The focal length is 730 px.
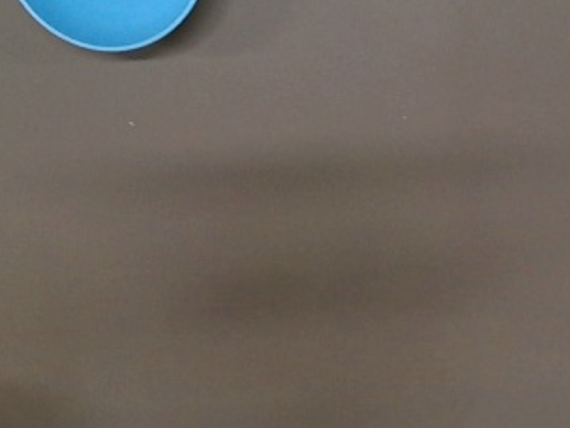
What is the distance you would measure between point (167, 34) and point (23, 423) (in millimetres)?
365

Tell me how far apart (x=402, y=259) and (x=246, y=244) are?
125 millimetres

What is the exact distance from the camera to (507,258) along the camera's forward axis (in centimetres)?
57.3

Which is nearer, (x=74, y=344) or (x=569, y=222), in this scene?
(x=569, y=222)

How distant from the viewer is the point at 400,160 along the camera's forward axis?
555 millimetres

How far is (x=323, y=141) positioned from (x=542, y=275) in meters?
0.21

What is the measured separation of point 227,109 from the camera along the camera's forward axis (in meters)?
0.55

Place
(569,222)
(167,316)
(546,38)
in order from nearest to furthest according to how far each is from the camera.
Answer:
(546,38), (569,222), (167,316)

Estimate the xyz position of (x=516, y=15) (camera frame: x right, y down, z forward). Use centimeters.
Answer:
(17.0, -14.5, 51.8)

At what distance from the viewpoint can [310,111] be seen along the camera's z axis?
1.798 feet

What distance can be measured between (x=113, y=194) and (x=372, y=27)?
23.6cm

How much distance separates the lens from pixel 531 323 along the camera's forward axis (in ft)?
1.93

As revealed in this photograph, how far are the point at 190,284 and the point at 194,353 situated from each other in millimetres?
62

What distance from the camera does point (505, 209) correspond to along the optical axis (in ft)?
1.84

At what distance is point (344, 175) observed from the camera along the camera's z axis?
56.1cm

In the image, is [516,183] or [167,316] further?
[167,316]

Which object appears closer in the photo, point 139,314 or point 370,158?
point 370,158

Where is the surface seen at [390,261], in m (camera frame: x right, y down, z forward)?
(0.085, 0.038, 0.579)

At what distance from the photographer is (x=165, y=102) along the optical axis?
552 mm

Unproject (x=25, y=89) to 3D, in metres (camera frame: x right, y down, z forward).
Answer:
(-0.193, -0.093, 0.555)

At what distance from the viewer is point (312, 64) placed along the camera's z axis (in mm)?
538

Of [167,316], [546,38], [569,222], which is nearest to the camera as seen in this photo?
[546,38]

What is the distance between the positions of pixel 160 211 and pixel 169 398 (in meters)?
0.17
